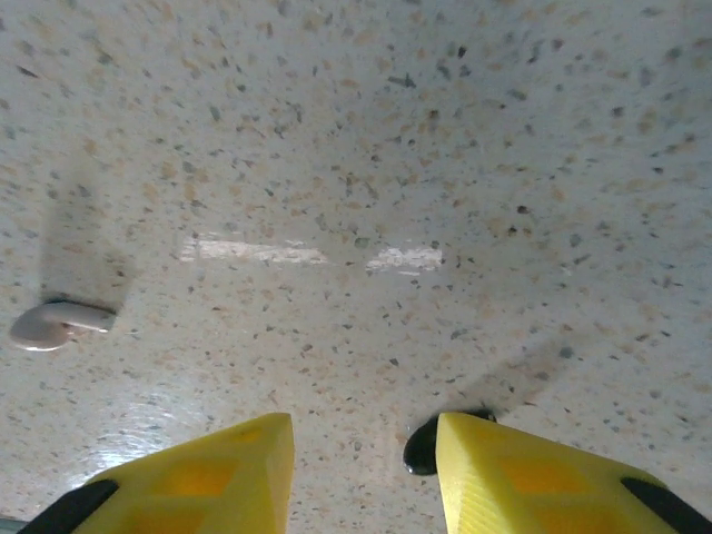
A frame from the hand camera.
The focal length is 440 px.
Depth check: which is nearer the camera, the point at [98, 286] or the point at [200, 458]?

point at [200, 458]

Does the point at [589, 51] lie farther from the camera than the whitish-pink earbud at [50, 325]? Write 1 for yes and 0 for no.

0

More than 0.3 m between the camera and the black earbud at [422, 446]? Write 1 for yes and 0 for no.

0

